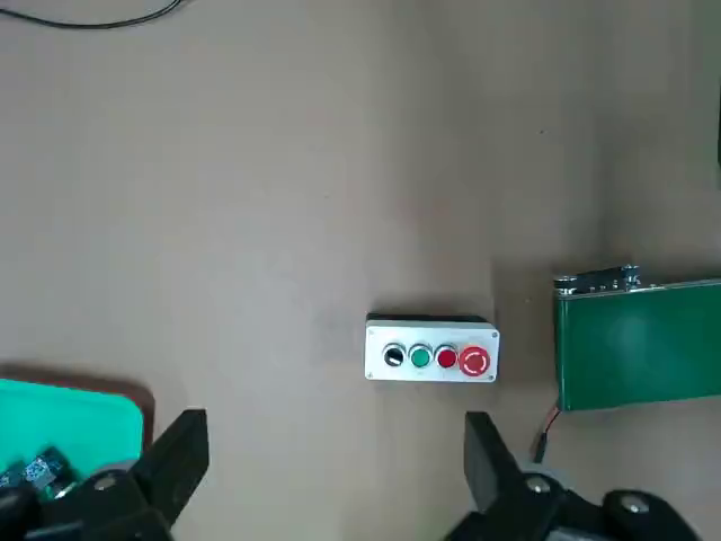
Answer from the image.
1. Can the hand, opened 70 millimetres, get around the red button at (474, 357)?
yes
2. Report the depth value at the green button at (421, 355). No need to be exact. Don't use digits.
five hundred forty-nine millimetres
